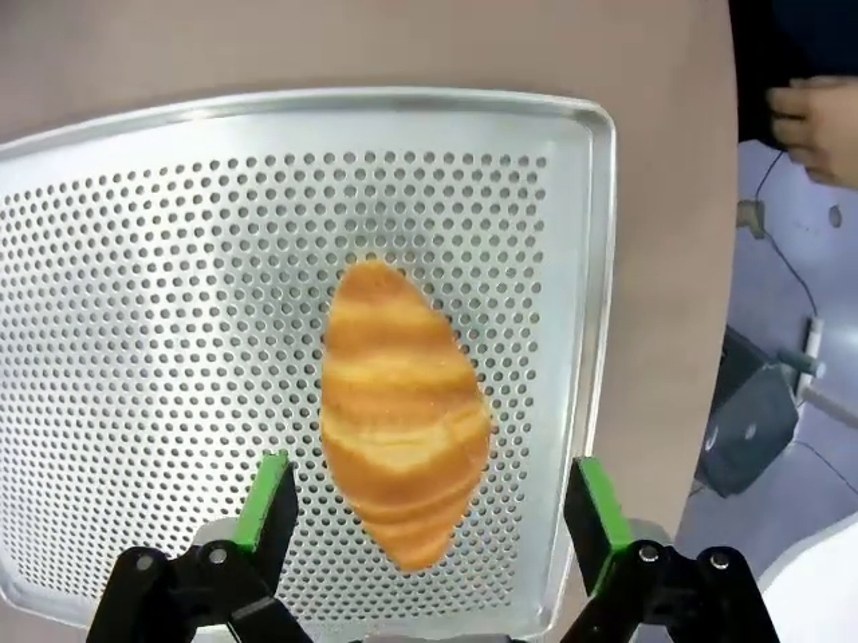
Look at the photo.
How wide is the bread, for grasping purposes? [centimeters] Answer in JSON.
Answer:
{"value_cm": 6.6}
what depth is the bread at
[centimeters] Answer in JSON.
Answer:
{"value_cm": 17.1}
